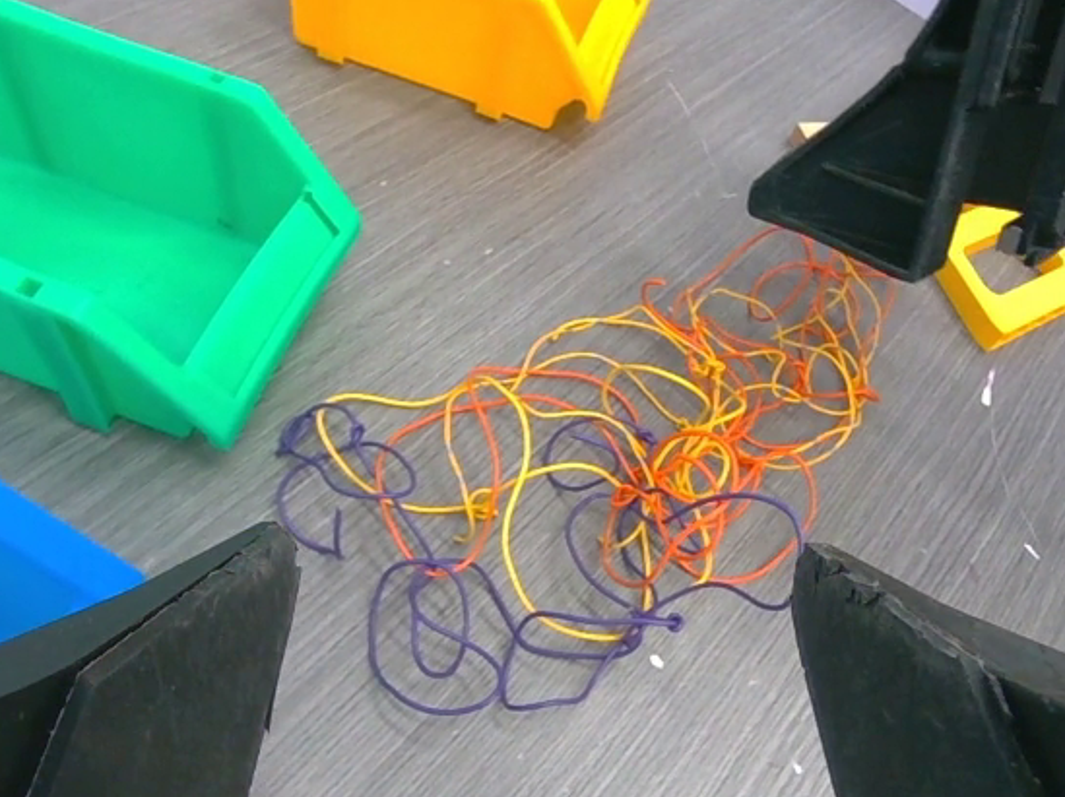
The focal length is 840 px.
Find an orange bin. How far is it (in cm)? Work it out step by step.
Position in the image: (516, 49)
Opposite edges: (326, 59), (621, 59)
Apparent size = 621 − 326 = 295 px
Real size ≈ 15.6 cm
Depth = focal length × real size / apparent size = 840 × 15.6 / 295 = 44.4 cm
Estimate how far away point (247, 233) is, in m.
0.36
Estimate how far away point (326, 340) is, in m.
0.35
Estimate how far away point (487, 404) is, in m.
0.35
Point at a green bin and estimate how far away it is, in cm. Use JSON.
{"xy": [43, 202], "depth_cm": 35.9}
